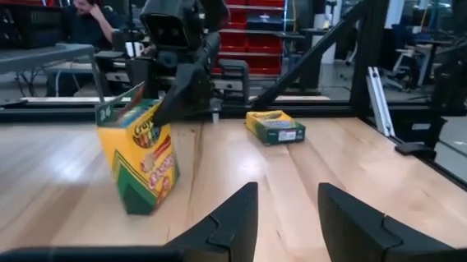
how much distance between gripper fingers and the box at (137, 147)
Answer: 7.0 inches
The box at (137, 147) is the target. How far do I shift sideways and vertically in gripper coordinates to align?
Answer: left by 4.9 inches and down by 0.9 inches
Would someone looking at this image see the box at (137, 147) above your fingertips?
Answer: yes
